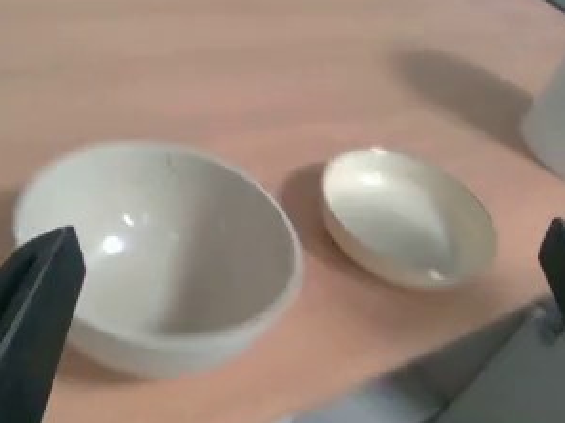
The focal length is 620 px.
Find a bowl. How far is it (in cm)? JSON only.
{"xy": [409, 223], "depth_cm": 46.7}
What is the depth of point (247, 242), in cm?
35.2
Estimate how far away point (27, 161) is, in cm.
40.4
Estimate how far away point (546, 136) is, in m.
0.623
